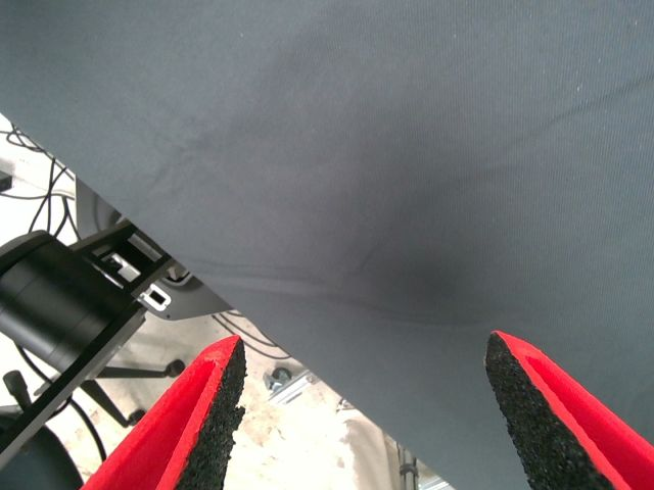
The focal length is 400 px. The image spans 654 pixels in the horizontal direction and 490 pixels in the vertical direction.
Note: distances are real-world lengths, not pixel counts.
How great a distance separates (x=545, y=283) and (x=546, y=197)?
0.051 metres

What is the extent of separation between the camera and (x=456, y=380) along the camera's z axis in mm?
257

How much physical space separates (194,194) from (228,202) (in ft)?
0.065

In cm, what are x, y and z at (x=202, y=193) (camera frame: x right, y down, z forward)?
(-7.1, -3.3, 22.2)

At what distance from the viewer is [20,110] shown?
21.2cm

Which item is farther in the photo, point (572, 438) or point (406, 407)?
point (406, 407)

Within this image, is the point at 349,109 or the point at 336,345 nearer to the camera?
the point at 349,109

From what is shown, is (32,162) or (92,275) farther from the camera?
(32,162)

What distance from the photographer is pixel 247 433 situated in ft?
5.507

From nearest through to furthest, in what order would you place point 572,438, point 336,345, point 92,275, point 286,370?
point 572,438, point 336,345, point 92,275, point 286,370

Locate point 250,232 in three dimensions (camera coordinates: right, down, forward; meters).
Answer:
(-0.045, -0.012, 0.229)

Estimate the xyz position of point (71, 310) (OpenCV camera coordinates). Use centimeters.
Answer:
(-30.1, 6.8, 45.5)

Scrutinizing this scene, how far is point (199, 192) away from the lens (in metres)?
0.221

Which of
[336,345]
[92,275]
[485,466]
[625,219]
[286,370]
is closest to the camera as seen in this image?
[625,219]

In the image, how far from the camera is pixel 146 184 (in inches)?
8.77

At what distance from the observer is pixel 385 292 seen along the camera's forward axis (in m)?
0.235

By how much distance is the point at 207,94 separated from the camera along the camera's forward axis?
197 millimetres

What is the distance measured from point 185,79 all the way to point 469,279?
18.5 cm

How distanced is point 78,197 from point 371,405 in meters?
0.896

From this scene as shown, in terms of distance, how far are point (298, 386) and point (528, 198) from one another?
1.277m

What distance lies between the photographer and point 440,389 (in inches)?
10.29

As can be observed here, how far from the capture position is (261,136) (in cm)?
20.3

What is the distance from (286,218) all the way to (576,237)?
157 millimetres
